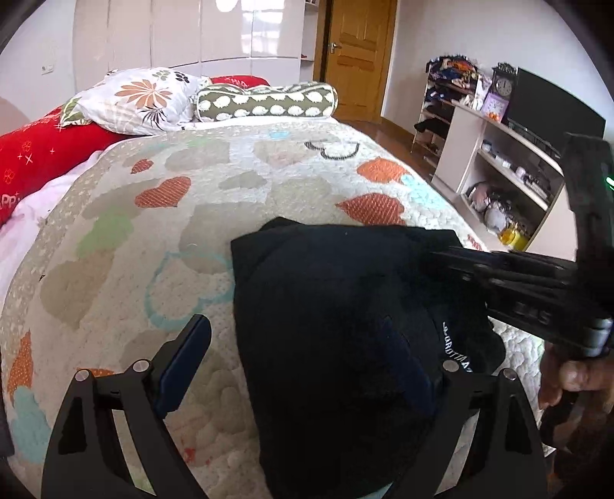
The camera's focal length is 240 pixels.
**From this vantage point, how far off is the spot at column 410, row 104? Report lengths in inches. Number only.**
82.0

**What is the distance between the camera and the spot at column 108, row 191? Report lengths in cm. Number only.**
30.7

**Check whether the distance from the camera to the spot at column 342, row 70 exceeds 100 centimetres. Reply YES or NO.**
YES

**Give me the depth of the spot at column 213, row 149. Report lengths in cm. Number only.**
40.5

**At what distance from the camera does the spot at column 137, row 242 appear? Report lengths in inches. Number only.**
9.0

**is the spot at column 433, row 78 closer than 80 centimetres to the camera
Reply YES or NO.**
NO

